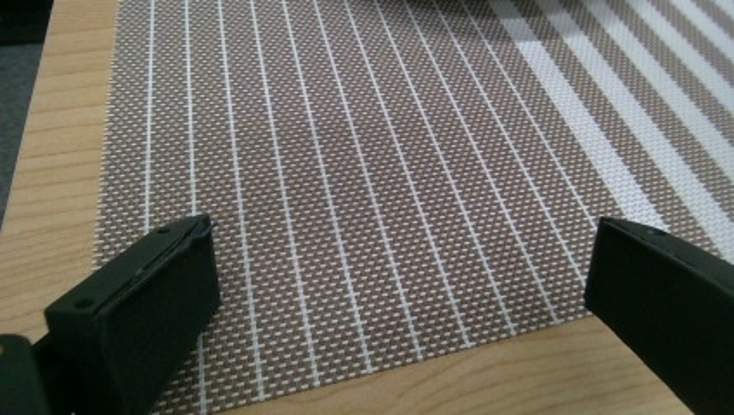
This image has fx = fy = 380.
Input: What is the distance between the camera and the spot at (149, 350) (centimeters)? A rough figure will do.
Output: The distance from the camera to the spot at (149, 350) comes out to 6 centimeters.
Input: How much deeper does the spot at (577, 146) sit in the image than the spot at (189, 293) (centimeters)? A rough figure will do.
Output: The distance from the camera to the spot at (577, 146) exceeds that to the spot at (189, 293) by 6 centimeters.
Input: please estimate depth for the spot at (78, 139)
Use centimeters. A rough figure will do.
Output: Measured from the camera, the spot at (78, 139) is 12 centimeters away.
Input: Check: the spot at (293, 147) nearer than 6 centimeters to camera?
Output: no
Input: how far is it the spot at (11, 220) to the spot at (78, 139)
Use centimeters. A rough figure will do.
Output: The actual distance between the spot at (11, 220) and the spot at (78, 139) is close to 3 centimeters.
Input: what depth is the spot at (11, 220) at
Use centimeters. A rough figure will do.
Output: The scene depth at the spot at (11, 220) is 10 centimeters.
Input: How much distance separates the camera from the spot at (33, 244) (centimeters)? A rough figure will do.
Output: The camera sees the spot at (33, 244) at a depth of 10 centimeters.
